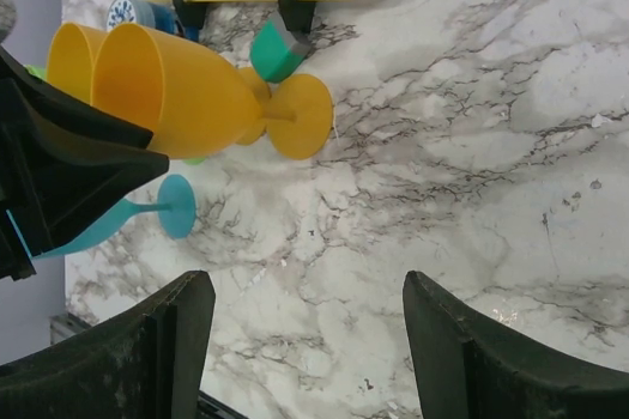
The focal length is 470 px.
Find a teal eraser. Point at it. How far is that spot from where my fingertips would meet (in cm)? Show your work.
Where the fingertips would meet: pixel (305, 283), depth ≈ 14.9 cm
Teal eraser: pixel (278, 49), depth ≈ 39.9 cm
Ahead = object depth - fingertip depth = 39.9 - 14.9 = 25.0 cm
Right of the fingertips ≈ -3.3 cm
Down from the fingertips ≈ -16.6 cm
Straight-line distance = √(ahead² + right² + down²) = √(25.0² + (-3.3)² + (-16.6)²) = 30.2 cm
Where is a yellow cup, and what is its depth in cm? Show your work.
Location: (182, 86)
Edge pixels: (105, 41), (235, 141)
Size in the image = √((235 - 105)² + (141 - 41)²) = 164 px
Actual size ≈ 10.1 cm
Depth = focal length · actual size / size in the image = 470 · 10.1 / 164 = 28.9 cm
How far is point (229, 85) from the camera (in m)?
0.303
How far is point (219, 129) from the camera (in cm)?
30.1
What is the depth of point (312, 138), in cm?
40.8
